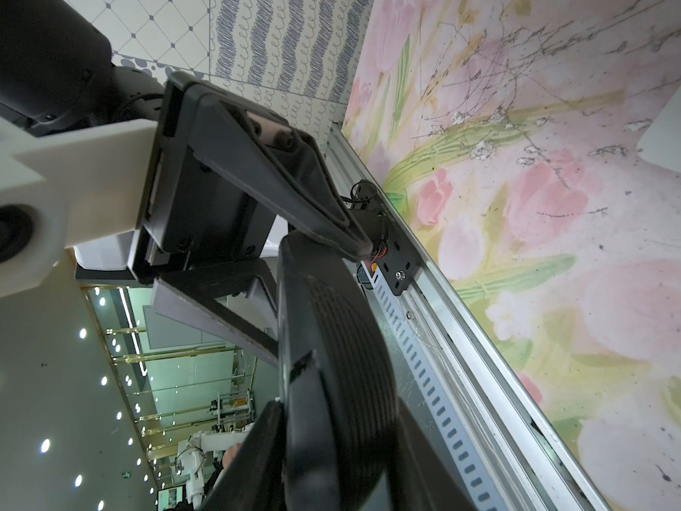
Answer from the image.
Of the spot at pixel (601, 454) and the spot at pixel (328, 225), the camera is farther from the spot at pixel (601, 454).
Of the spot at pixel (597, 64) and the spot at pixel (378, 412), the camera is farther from the spot at pixel (597, 64).
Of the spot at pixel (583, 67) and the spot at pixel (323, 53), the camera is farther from the spot at pixel (323, 53).
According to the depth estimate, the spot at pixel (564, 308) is 0.229 metres from the camera.
